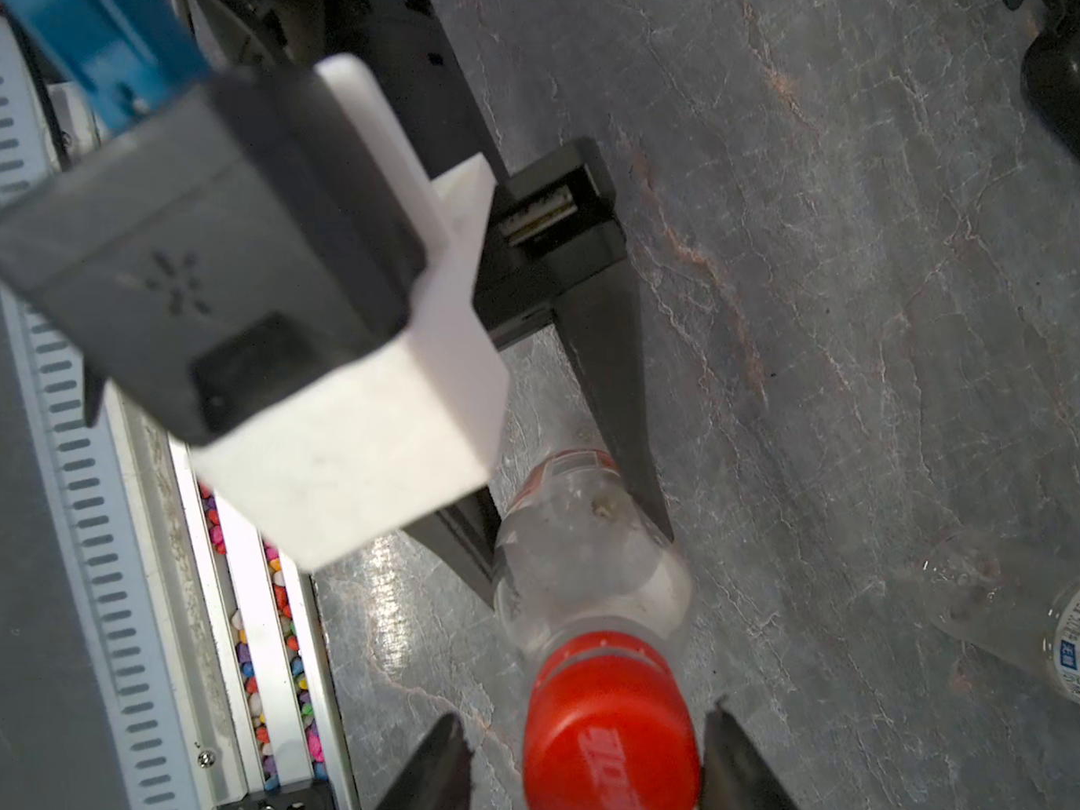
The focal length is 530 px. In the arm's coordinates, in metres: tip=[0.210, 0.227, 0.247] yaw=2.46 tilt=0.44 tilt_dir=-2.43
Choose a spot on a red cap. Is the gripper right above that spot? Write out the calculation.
Red cap: at (612, 748)
Going straight down, the gripper lands at: (584, 749)
Error right in the picture ≈ 0.004 m
Error up in the picture ≈ 0.007 m
Picture right, in the arm's axes = (cos(yaw), sin(yaw)) = (cos(2.46), sin(2.46)) = (-0.777, 0.630)
Picture up, in the arm's axes = (-sin(yaw), cos(yaw)) = (-0.630, -0.777)
Move = error right × picture right + error up × picture up = 0.004 × (-0.777, 0.630) + 0.007 × (-0.630, -0.777) = (-0.008, -0.003) m
Target = tip + move = (0.210, 0.227) + (-0.008, -0.003) = (0.202, 0.224) m
Length of the move = √((-0.008)² + (-0.003)²) = 0.009 m
Lined up (within 0.02 m)? 0.009 < 0.02, so yes
